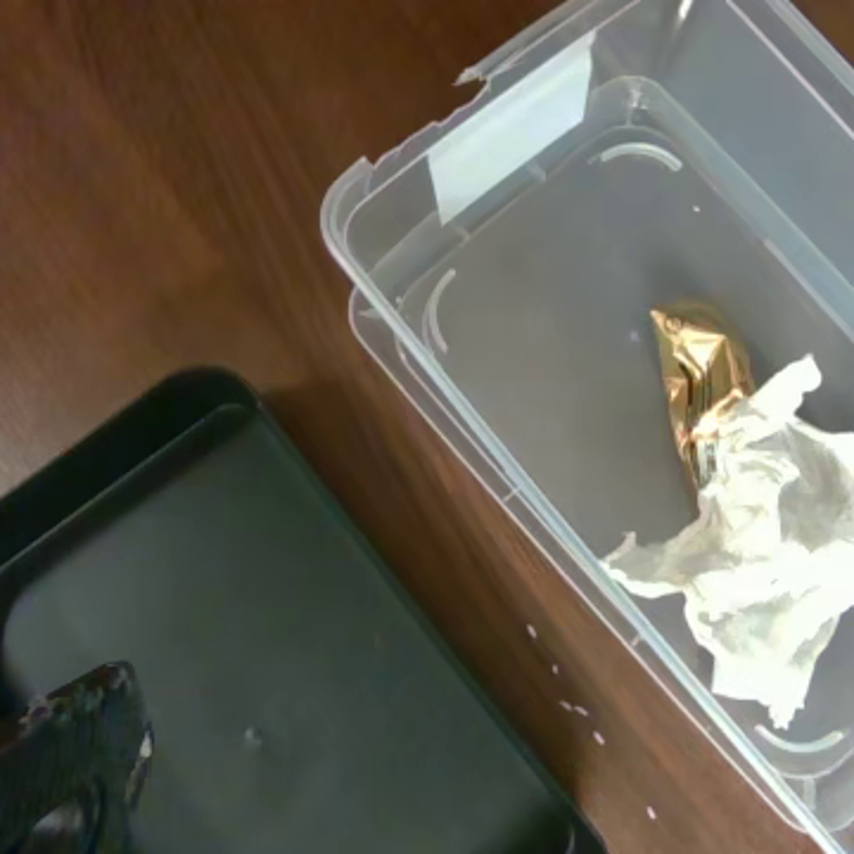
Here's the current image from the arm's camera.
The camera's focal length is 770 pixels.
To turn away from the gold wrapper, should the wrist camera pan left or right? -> left
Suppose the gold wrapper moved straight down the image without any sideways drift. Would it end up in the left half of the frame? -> no
